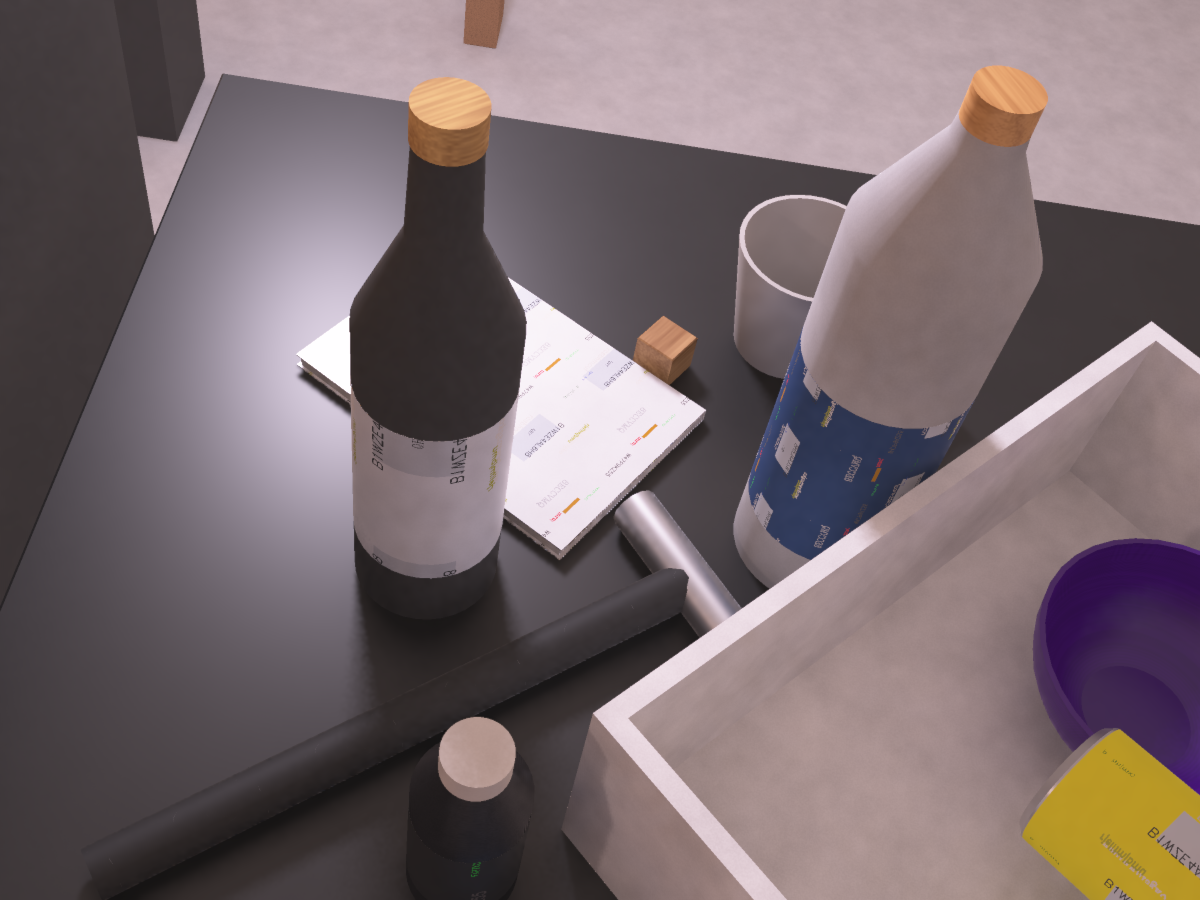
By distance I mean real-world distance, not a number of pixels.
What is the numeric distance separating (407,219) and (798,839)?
349 mm

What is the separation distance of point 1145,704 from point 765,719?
0.684 feet

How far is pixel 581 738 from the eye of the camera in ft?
2.205

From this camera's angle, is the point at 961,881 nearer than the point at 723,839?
No

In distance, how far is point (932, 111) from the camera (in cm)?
259.1

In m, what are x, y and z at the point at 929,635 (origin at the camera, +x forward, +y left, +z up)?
(0.733, -0.179, -0.101)

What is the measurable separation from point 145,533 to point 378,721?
0.177m

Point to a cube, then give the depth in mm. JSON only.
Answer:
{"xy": [665, 350], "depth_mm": 806}

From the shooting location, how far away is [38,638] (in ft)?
2.189

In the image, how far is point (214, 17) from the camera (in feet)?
8.143

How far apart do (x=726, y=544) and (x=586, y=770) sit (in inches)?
8.22

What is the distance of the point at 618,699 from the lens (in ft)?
1.816

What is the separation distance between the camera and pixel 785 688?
0.701m

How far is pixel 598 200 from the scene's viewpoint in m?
0.920

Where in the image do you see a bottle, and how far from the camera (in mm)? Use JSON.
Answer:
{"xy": [435, 375], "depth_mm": 554}

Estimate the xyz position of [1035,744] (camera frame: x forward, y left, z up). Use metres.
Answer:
(0.700, -0.226, -0.153)

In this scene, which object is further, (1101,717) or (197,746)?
(1101,717)

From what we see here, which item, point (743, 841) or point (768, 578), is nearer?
point (743, 841)

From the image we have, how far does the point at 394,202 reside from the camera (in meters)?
0.892
